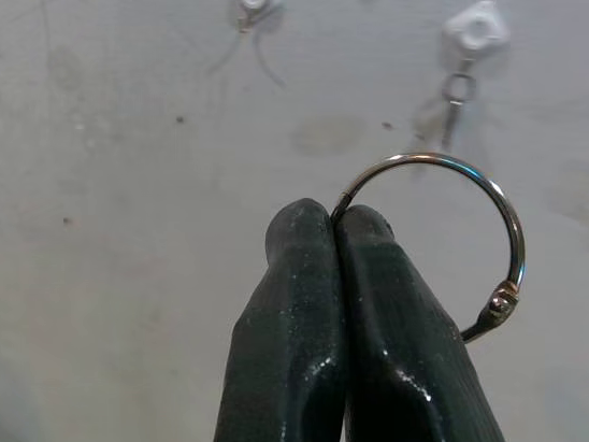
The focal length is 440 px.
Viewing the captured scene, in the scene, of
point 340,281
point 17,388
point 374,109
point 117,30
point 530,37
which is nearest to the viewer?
point 340,281

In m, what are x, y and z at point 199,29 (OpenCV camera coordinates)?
(-0.103, -0.207, 0.468)

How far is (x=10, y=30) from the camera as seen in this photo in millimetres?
579

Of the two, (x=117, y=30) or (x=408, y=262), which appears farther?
(x=117, y=30)

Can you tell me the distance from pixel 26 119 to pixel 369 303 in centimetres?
69.0

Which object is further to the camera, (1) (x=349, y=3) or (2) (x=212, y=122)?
(2) (x=212, y=122)

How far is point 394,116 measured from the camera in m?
0.413

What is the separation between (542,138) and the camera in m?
0.361

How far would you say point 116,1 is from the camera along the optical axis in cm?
50.1

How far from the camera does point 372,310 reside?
0.063 metres

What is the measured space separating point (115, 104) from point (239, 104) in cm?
17.8

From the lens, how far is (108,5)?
1.665ft

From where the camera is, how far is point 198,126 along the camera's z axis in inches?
19.89

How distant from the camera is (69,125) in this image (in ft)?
1.921

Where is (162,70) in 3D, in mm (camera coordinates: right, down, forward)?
(-153, -174, 502)

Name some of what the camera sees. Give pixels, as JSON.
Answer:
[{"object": "metal key ring", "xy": [467, 226]}]

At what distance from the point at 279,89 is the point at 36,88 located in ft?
1.196
